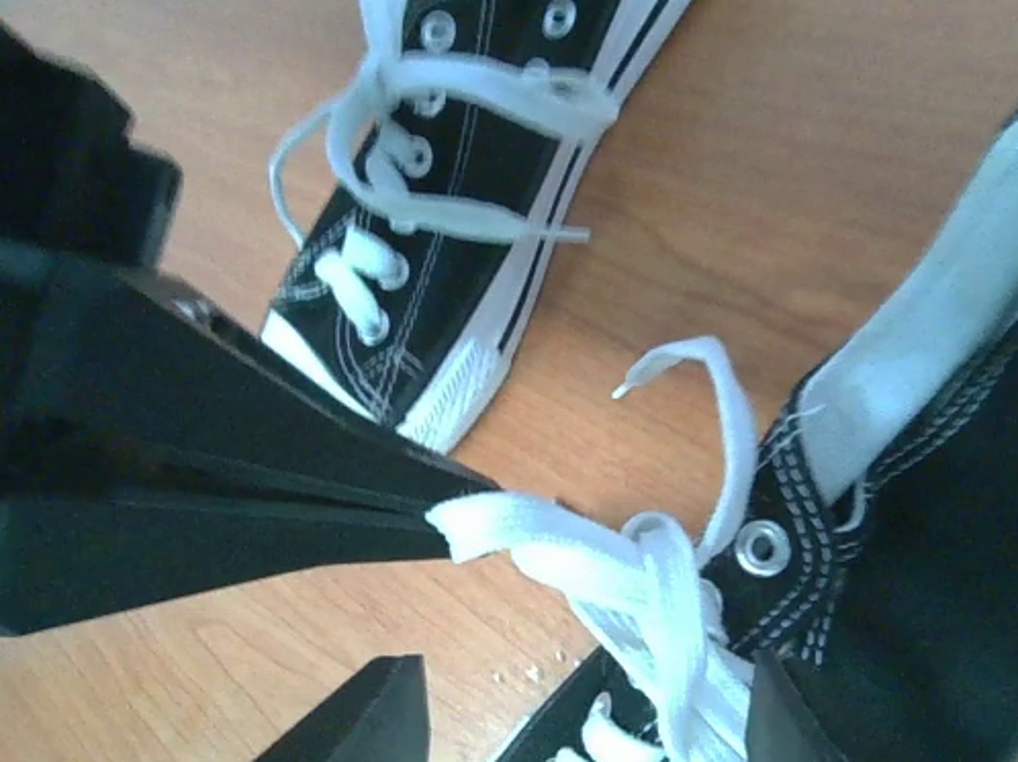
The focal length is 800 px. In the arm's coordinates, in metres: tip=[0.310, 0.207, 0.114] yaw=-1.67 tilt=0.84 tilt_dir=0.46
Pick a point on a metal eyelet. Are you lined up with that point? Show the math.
Metal eyelet: pixel (761, 542)
Going straight down, the gripper lands at: (709, 676)
Offset right in the image ≈ 0.004 m
Offset up in the image ≈ 0.021 m
Image right, in the arm's axes = (cos(yaw), sin(yaw)) = (cos(-1.67), sin(-1.67)) = (-0.099, -0.995)
Image up, in the arm's axes = (-sin(yaw), cos(yaw)) = (0.995, -0.099)
Move = offset right * image right + offset up * image up = 0.004 * (-0.099, -0.995) + 0.021 * (0.995, -0.099) = (0.020, -0.006) m
Target = tip + move = (0.310, 0.207) + (0.020, -0.006) = (0.330, 0.201) m
Distance to move = sqrt(0.020^2 + (-0.006)^2) = 0.021 m
Lined up (within 0.02 m)? 0.021 >= 0.02, so no
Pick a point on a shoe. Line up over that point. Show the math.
Shoe: pixel (491, 78)
Going straight down, the gripper lands at: (709, 676)
Offset right in the image ≈ -0.057 m
Offset up in the image ≈ 0.135 m
Image right, in the arm's axes = (cos(yaw), sin(yaw)) = (cos(-1.67), sin(-1.67)) = (-0.099, -0.995)
Image up, in the arm's axes = (-sin(yaw), cos(yaw)) = (0.995, -0.099)
Move = offset right * image right + offset up * image up = -0.057 * (-0.099, -0.995) + 0.135 * (0.995, -0.099) = (0.140, 0.043) m
Target = tip + move = (0.310, 0.207) + (0.140, 0.043) = (0.450, 0.250) m
Distance to move = sqrt(0.140^2 + 0.043^2) = 0.146 m
Lined up before moving (within 0.02 m)? 0.146 >= 0.02, so no
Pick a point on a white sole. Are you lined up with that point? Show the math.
White sole: pixel (469, 374)
Going straight down, the gripper lands at: (709, 676)
Offset right in the image ≈ -0.094 m
Offset up in the image ≈ 0.076 m
Image right, in the arm's axes = (cos(yaw), sin(yaw)) = (cos(-1.67), sin(-1.67)) = (-0.099, -0.995)
Image up, in the arm's axes = (-sin(yaw), cos(yaw)) = (0.995, -0.099)
Move = offset right * image right + offset up * image up = -0.094 * (-0.099, -0.995) + 0.076 * (0.995, -0.099) = (0.085, 0.086) m
Target = tip + move = (0.310, 0.207) + (0.085, 0.086) = (0.395, 0.293) m
Distance to move = sqrt(0.085^2 + 0.086^2) = 0.121 m
Lined up (within 0.02 m)? 0.121 >= 0.02, so no
